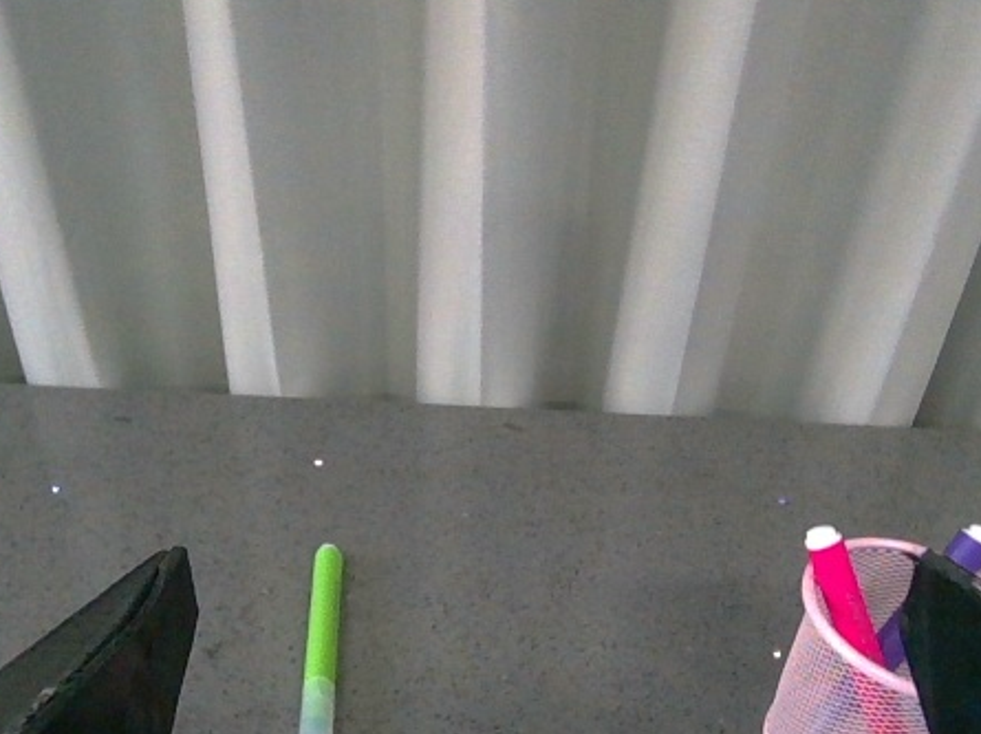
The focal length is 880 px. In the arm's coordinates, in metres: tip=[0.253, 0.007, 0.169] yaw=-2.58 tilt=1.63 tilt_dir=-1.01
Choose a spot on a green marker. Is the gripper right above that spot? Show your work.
Green marker: pixel (322, 646)
Spot straight below the gripper: below the picture
Offset right in the picture: about -0.070 m
Offset up in the picture: about 0.264 m
Picture right, in the arm's axes = (cos(yaw), sin(yaw)) = (cos(-2.58), sin(-2.58)) = (-0.846, -0.533)
Picture up, in the arm's axes = (-sin(yaw), cos(yaw)) = (0.533, -0.846)
Move = offset right * picture right + offset up * picture up = -0.070 * (-0.846, -0.533) + 0.264 * (0.533, -0.846) = (0.200, -0.186) m
Goal = tip + move = (0.253, 0.007) + (0.200, -0.186) = (0.453, -0.179) m
Distance to move = sqrt(0.200^2 + (-0.186)^2) = 0.273 m
Lined up (within 0.02 m)? 0.273 >= 0.02, so no
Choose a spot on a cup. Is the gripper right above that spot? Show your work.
Cup: pixel (856, 724)
Spot straight below the gripper: below the picture
Offset right in the picture: about 0.160 m
Offset up in the picture: about 0.178 m
Picture right, in the arm's axes = (cos(yaw), sin(yaw)) = (cos(-2.58), sin(-2.58)) = (-0.846, -0.533)
Picture up, in the arm's axes = (-sin(yaw), cos(yaw)) = (0.533, -0.846)
Move = offset right * picture right + offset up * picture up = 0.160 * (-0.846, -0.533) + 0.178 * (0.533, -0.846) = (-0.040, -0.236) m
Goal = tip + move = (0.253, 0.007) + (-0.040, -0.236) = (0.213, -0.229) m
Distance to move = sqrt((-0.040)^2 + (-0.236)^2) = 0.239 m
Lined up (within 0.02 m)? 0.239 >= 0.02, so no
